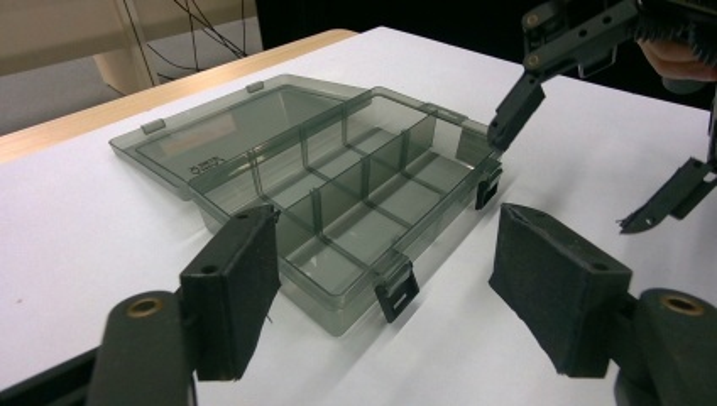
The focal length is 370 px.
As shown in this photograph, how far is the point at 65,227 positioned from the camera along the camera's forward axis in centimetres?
25.3

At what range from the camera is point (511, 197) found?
0.293 m

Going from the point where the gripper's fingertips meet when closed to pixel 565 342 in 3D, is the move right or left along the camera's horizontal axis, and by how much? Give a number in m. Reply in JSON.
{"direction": "right", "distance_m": 0.032}

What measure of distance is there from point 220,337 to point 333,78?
0.421 m

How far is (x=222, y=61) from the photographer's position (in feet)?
6.703

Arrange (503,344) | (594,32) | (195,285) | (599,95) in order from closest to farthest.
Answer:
(195,285) → (594,32) → (503,344) → (599,95)

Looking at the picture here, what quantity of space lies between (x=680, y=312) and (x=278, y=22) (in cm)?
144.6

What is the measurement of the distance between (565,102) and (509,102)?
288 millimetres

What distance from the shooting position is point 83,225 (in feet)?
0.835

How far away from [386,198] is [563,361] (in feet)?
0.704

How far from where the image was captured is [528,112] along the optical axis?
19.3 cm

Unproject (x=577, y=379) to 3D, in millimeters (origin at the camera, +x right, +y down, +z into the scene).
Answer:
(112, 91, 187)

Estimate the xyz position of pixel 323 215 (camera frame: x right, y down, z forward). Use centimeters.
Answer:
(-2.4, 0.8, 24.9)

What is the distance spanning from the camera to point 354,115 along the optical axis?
33.1cm

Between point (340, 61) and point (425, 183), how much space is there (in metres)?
0.267

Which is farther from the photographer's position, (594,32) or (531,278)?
(594,32)

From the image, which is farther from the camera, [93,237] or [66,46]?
[66,46]

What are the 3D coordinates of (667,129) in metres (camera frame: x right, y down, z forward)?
(0.323, -0.078, 0.381)

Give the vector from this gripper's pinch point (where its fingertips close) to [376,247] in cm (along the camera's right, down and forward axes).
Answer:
(0.2, 2.2, 13.4)

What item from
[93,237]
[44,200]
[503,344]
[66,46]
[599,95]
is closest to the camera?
[503,344]

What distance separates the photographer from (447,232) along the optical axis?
262mm

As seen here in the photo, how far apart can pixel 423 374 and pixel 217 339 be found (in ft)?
0.474

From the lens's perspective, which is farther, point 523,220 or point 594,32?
point 594,32

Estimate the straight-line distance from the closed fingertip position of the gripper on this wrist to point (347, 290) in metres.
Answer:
0.069

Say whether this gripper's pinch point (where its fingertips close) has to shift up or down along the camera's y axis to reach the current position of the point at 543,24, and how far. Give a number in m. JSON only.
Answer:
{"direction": "up", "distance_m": 0.098}

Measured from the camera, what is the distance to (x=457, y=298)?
0.220m

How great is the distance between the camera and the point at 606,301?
68 mm
